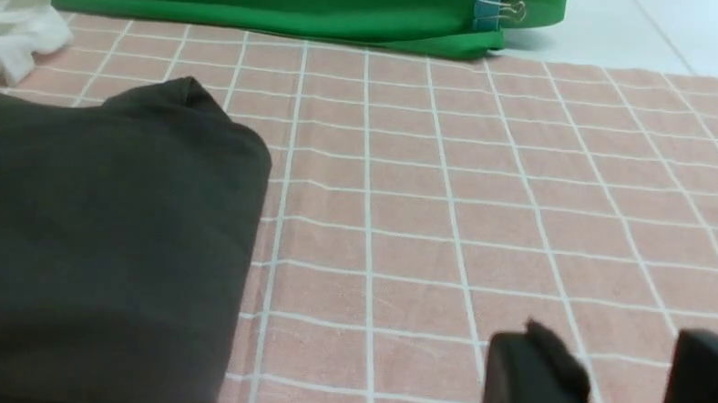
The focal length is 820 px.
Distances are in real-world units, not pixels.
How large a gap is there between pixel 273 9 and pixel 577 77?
24.8cm

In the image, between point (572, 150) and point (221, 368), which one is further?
point (572, 150)

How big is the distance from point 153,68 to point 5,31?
0.102m

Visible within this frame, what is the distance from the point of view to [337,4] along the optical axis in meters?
0.675

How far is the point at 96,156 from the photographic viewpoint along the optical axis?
0.373 m

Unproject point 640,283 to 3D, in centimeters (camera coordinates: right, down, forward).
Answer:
(14.0, 4.1, 42.7)

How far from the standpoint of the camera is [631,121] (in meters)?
0.593

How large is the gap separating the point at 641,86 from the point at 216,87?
1.062 feet

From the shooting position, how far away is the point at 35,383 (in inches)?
10.13

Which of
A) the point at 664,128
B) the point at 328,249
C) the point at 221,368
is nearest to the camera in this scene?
the point at 221,368

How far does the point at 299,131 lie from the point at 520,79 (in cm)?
20.2

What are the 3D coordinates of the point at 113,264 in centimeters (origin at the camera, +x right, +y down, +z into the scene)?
(-9.2, 2.4, 30.6)

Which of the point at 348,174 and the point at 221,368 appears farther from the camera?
the point at 348,174

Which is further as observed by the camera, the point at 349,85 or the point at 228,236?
the point at 349,85

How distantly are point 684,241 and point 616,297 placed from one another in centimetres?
7.8

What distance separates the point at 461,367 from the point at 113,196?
164 mm

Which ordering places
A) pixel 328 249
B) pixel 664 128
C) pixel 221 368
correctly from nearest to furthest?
1. pixel 221 368
2. pixel 328 249
3. pixel 664 128

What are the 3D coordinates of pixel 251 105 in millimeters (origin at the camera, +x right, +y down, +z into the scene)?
(-72, -64, 550)

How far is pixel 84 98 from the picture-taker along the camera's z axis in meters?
0.532

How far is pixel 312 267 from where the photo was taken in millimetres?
402

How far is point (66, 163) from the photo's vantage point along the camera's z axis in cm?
36.5

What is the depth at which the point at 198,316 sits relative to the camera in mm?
293

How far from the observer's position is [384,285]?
0.397 m
